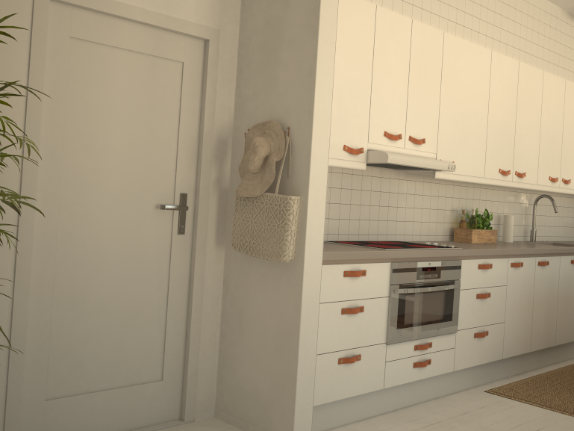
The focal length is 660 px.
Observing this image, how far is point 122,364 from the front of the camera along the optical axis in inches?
127

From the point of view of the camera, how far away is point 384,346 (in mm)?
3628

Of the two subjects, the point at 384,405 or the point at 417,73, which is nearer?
the point at 384,405

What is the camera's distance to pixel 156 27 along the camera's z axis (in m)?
3.22

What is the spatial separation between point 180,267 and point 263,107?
0.92m

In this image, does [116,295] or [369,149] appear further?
[369,149]

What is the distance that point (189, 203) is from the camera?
3.42 m

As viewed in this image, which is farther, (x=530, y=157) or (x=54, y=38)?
(x=530, y=157)

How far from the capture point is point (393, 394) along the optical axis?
3.80 meters

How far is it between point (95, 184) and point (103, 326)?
0.66 metres

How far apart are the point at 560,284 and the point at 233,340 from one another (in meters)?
2.89

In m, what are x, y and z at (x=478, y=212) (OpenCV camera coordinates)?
(1.53, -0.02, 5.23)

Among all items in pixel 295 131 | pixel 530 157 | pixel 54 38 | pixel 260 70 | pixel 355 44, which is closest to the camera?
pixel 54 38

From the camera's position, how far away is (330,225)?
4.09 m

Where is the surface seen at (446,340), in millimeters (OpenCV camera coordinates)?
(978, 763, 4041)

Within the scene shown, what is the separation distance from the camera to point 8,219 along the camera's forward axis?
280 cm

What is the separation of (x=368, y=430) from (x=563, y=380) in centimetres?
194

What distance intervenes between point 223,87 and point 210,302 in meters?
1.14

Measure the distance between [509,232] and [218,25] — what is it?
312 cm

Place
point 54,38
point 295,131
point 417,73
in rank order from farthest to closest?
1. point 417,73
2. point 295,131
3. point 54,38

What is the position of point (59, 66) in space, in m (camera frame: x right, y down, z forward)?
(-0.99, -0.65, 2.92)

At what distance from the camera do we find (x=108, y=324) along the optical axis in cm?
317

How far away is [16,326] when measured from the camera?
2843 millimetres
